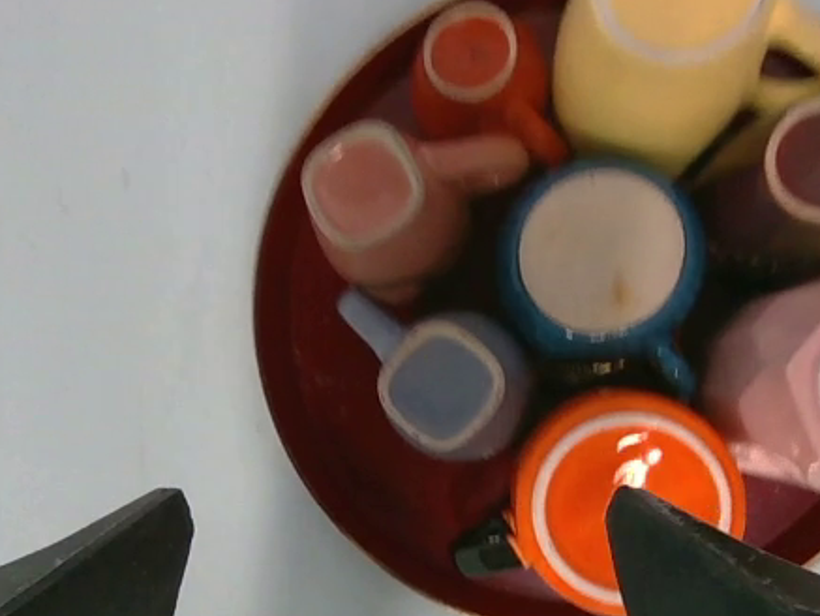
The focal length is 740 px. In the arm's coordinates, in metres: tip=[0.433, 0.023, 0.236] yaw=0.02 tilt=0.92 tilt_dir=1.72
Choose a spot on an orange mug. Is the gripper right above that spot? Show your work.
Orange mug: pixel (479, 77)
Where the gripper would land: (480, 463)
Error right in the picture ≈ 0.006 m
Error up in the picture ≈ 0.157 m
Picture right, in the arm's axes = (cos(yaw), sin(yaw)) = (cos(0.02), sin(0.02)) = (1.000, 0.020)
Picture up, in the arm's axes = (-sin(yaw), cos(yaw)) = (-0.020, 1.000)
Move = error right * picture right + error up * picture up = 0.006 * (1.000, 0.020) + 0.157 * (-0.020, 1.000) = (0.003, 0.157) m
Target = tip + move = (0.433, 0.023) + (0.003, 0.157) = (0.436, 0.180) m
Distance to move = sqrt(0.003^2 + 0.157^2) = 0.157 m
Lined up (within 0.02 m)? 0.157 >= 0.02, so no
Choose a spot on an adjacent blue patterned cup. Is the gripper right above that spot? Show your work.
Adjacent blue patterned cup: pixel (605, 246)
Where the gripper would land: (480, 463)
Error right in the picture ≈ 0.054 m
Error up in the picture ≈ 0.085 m
Picture right, in the arm's axes = (cos(yaw), sin(yaw)) = (cos(0.02), sin(0.02)) = (1.000, 0.020)
Picture up, in the arm's axes = (-sin(yaw), cos(yaw)) = (-0.020, 1.000)
Move = error right * picture right + error up * picture up = 0.054 * (1.000, 0.020) + 0.085 * (-0.020, 1.000) = (0.052, 0.086) m
Target = tip + move = (0.433, 0.023) + (0.052, 0.086) = (0.485, 0.109) m
Distance to move = sqrt(0.052^2 + 0.086^2) = 0.100 m
Lined up (within 0.02 m)? 0.100 >= 0.02, so no
